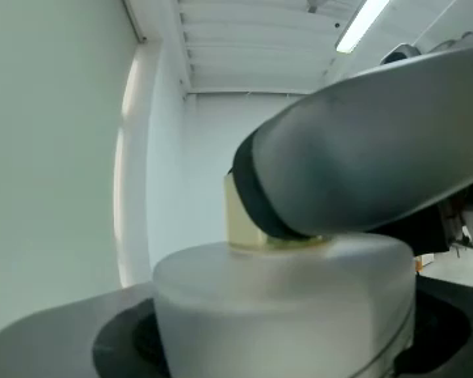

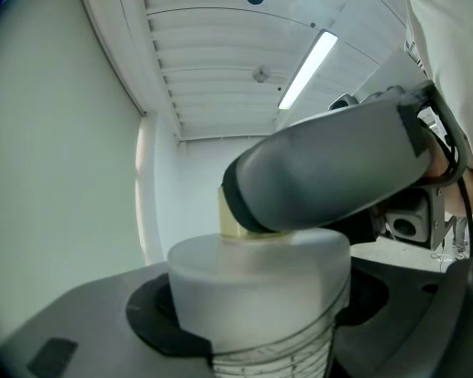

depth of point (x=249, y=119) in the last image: 9.2 feet.
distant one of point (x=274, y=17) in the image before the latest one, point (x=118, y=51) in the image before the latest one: Point (x=274, y=17) in the image before the latest one.
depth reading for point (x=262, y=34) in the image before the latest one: 6.4 feet.
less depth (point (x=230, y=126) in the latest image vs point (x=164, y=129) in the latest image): Point (x=164, y=129) in the latest image.
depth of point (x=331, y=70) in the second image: 4.7 feet.
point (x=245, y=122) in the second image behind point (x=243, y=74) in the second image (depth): 3.9 feet.
